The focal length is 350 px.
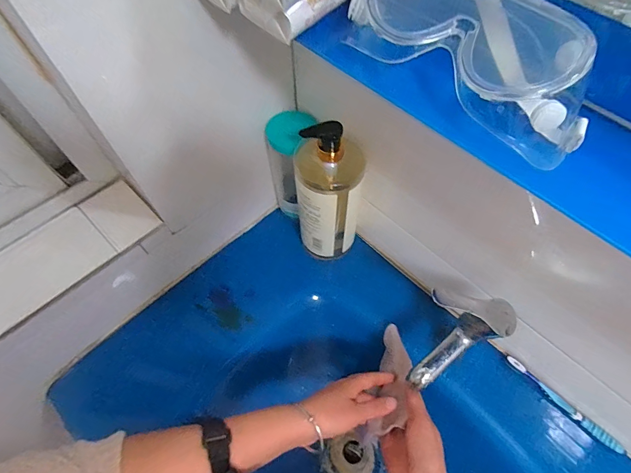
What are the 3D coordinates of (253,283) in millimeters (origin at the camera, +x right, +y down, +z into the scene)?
(-104, 81, 618)

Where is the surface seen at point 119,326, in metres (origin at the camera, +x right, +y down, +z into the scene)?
(-0.306, 0.141, 0.576)

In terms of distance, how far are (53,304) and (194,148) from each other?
260mm

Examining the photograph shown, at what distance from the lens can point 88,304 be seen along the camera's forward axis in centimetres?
50.3

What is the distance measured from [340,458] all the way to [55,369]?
46.5 cm

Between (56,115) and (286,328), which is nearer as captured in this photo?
(56,115)

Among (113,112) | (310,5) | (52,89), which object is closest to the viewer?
(310,5)

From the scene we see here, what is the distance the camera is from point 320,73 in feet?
1.687

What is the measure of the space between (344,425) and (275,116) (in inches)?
16.46

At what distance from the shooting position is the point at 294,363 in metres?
0.603

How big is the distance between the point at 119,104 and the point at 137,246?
20.3 cm

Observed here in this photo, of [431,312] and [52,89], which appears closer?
[52,89]

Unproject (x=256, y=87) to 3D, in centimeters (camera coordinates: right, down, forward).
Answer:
(-7.5, -19.2, 46.5)

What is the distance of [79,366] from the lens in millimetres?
562

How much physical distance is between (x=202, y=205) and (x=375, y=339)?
1.163 feet

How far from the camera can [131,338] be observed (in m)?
0.585

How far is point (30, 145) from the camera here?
45.8cm

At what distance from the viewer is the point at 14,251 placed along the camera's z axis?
49.3 centimetres

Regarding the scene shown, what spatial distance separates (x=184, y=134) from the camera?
0.432 m

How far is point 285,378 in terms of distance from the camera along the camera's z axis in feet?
1.966

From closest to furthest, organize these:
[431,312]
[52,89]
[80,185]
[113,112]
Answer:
[113,112] → [52,89] → [80,185] → [431,312]

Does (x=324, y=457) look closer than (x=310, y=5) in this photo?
No

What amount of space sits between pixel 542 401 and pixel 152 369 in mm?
601
